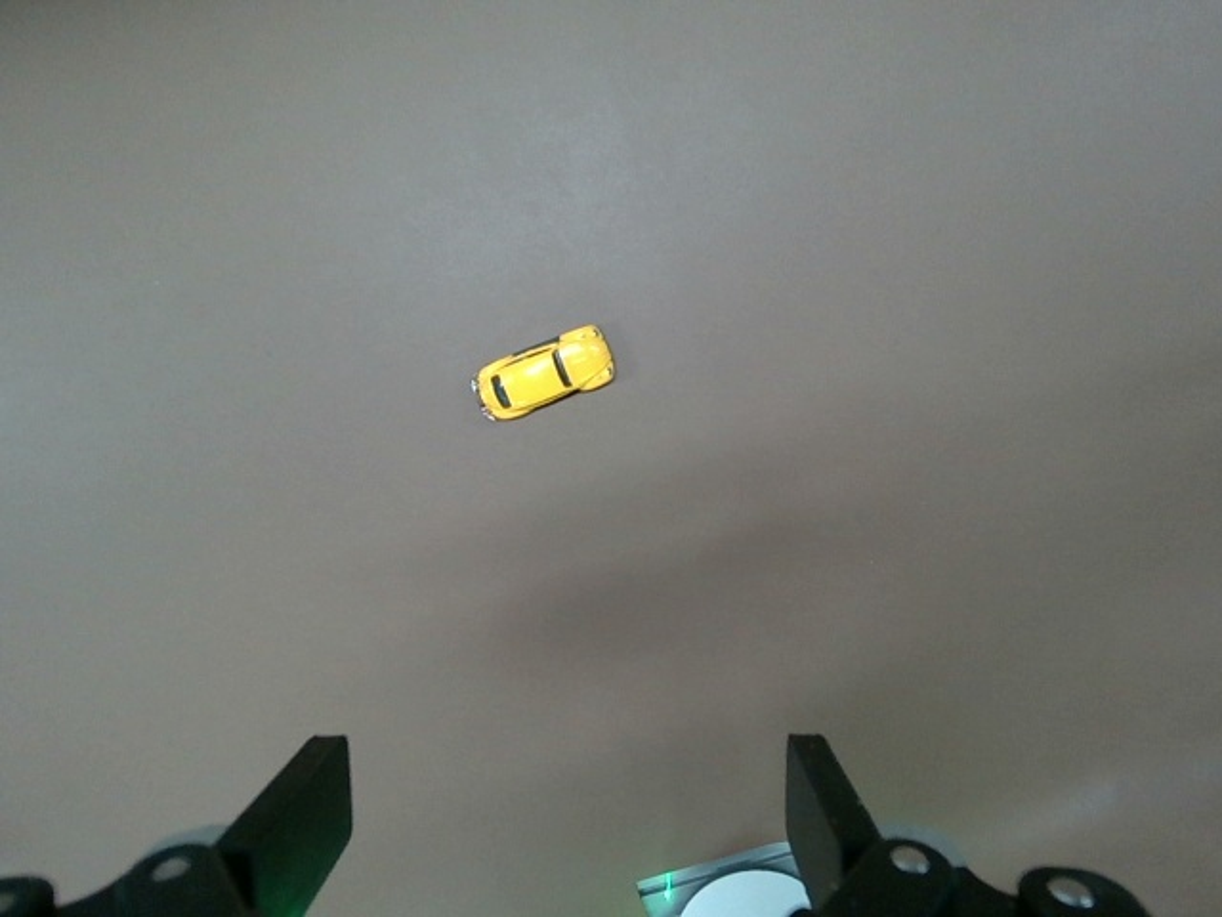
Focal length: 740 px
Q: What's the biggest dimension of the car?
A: Approximately 10.5 centimetres
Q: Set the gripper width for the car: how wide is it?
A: Approximately 4.5 centimetres
